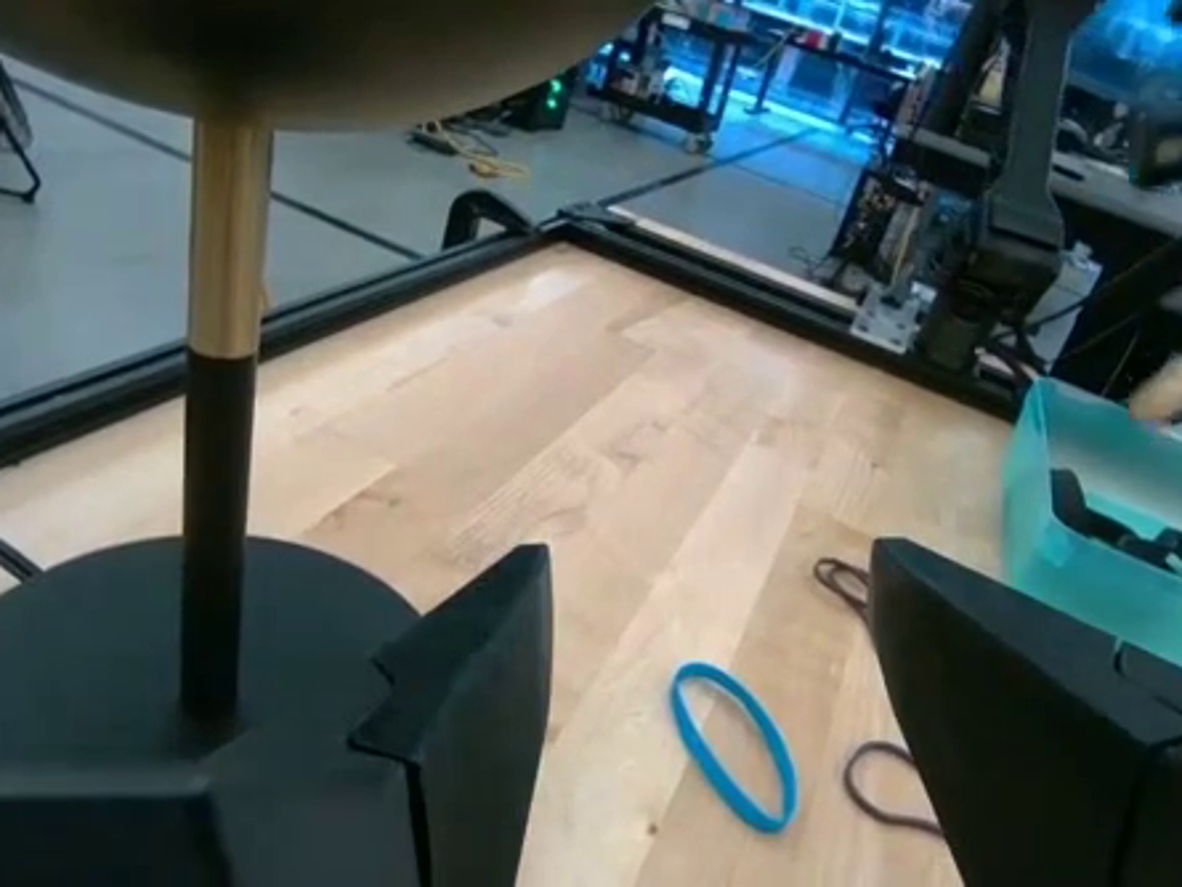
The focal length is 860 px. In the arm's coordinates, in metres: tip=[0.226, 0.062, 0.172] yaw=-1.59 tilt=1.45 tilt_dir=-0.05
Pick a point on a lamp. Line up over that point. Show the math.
Lamp: pixel (197, 466)
Spot straight below the gripper: below the picture
Offset right in the picture ≈ -0.100 m
Offset up in the picture ≈ 0.092 m
Picture right, in the arm's axes = (cos(yaw), sin(yaw)) = (cos(-1.59), sin(-1.59)) = (-0.019, -1.000)
Picture up, in the arm's axes = (-sin(yaw), cos(yaw)) = (1.000, -0.019)
Move = offset right * picture right + offset up * picture up = -0.100 * (-0.019, -1.000) + 0.092 * (1.000, -0.019) = (0.094, 0.098) m
Goal = tip + move = (0.226, 0.062) + (0.094, 0.098) = (0.320, 0.160) m
Distance to move = sqrt(0.094^2 + 0.098^2) = 0.136 m
Lined up before moving (within 0.02 m)? 0.136 >= 0.02, so no
